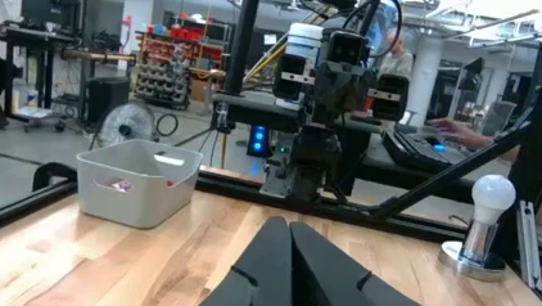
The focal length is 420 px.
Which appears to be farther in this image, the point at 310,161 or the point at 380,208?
the point at 310,161

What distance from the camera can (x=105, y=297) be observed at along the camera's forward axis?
35.6 centimetres

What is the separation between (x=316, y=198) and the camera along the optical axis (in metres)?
0.624

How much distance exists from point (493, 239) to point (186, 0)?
167.52 inches

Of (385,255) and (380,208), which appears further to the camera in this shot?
(380,208)

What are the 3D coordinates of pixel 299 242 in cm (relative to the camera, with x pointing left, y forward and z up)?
(-0.6, 9.1, -2.0)

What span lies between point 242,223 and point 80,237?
189mm

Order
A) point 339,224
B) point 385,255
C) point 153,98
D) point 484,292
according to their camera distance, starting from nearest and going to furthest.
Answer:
1. point 484,292
2. point 385,255
3. point 339,224
4. point 153,98

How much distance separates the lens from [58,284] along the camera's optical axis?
36.3 cm

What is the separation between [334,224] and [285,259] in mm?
488

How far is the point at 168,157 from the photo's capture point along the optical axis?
595 mm

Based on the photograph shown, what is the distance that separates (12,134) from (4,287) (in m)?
3.334

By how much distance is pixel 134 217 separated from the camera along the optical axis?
18.62 inches

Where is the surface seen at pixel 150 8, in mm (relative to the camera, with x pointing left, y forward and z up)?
(1274, 4386, 1526)

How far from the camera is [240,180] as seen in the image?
2.129 feet

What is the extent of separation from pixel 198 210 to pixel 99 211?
4.86 inches

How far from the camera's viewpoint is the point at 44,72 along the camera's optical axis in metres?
3.826

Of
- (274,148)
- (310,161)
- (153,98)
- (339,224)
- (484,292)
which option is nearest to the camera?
(484,292)

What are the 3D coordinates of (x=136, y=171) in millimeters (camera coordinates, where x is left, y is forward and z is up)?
(188, 575, -26)

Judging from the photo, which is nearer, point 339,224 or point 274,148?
point 339,224

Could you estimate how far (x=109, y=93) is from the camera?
12.121ft

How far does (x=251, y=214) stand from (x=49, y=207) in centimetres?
25.2

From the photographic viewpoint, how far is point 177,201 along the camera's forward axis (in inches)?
20.65
